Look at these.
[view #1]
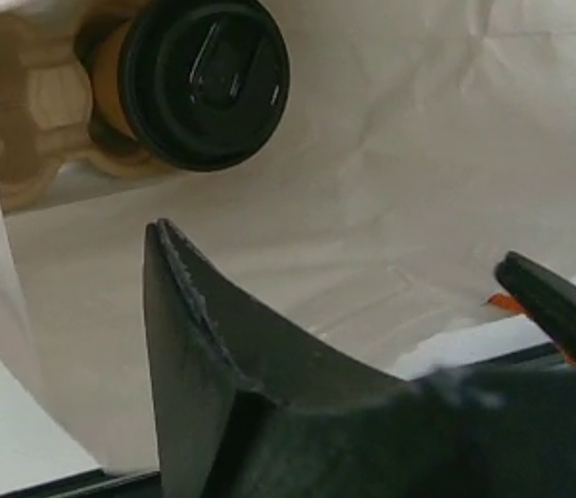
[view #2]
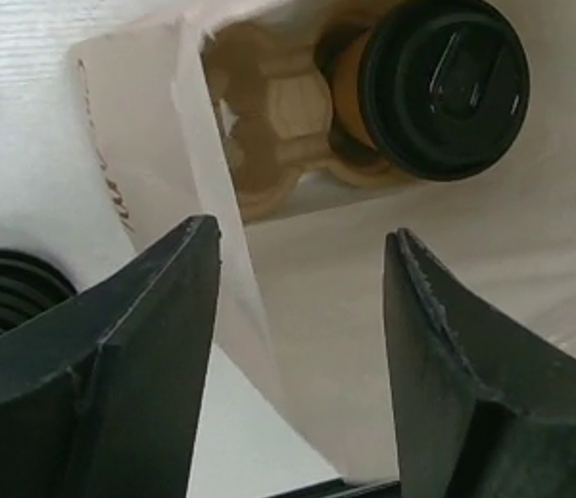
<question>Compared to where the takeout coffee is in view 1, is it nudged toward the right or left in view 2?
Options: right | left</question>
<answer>right</answer>
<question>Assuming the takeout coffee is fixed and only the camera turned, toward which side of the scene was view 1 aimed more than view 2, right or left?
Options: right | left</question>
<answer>right</answer>
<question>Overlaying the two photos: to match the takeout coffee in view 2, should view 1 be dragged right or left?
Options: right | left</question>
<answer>right</answer>
